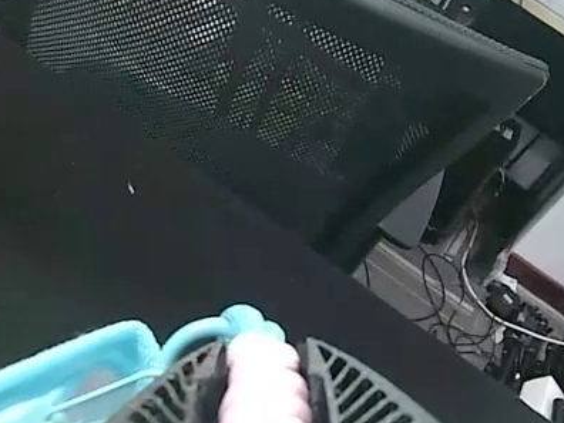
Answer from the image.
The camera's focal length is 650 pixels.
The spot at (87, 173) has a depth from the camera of 0.467 meters.
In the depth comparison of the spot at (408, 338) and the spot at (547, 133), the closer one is the spot at (408, 338).
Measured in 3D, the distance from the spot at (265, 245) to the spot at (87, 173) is 0.135 meters.
